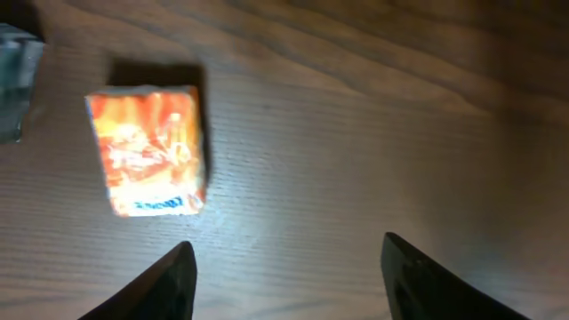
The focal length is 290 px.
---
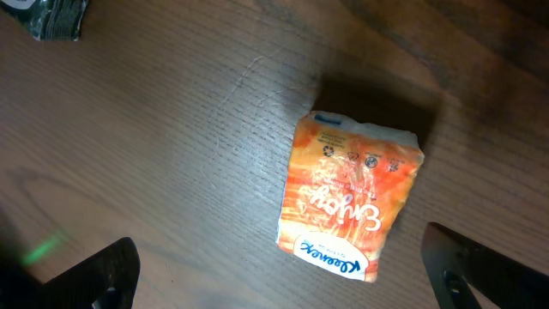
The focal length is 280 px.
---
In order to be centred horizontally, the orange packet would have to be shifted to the left.
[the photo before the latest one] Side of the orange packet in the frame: left.
